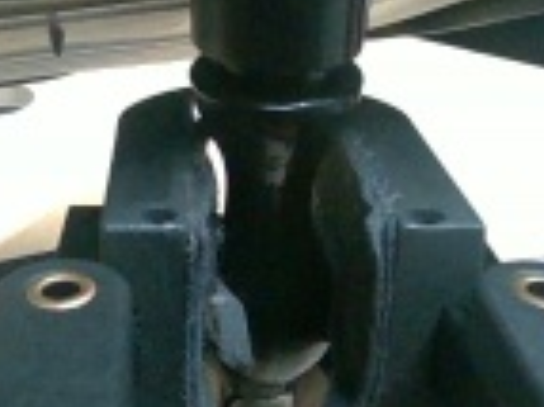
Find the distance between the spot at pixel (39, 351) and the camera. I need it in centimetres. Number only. 6.5
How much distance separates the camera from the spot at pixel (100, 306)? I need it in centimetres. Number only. 7.1
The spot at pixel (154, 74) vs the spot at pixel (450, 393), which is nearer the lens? spot at pixel (450, 393)
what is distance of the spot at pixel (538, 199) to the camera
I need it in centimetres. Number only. 43.2
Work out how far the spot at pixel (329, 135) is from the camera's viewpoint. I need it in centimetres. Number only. 9.5
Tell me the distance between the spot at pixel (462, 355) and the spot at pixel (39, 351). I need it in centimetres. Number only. 3.8
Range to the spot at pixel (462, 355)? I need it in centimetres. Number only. 7.8
